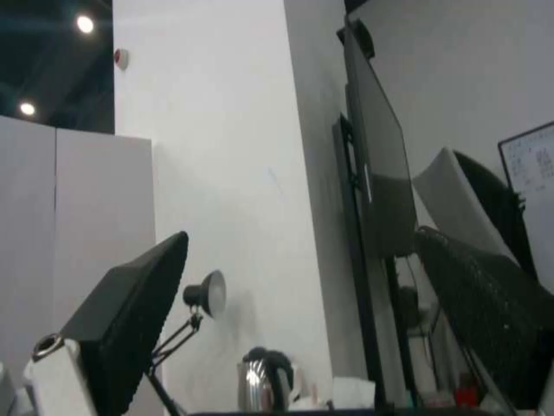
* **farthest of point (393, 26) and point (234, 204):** Point (393, 26).
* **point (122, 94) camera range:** 1.6m.
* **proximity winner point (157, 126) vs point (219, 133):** Point (219, 133).
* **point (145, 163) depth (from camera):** 1.4m.
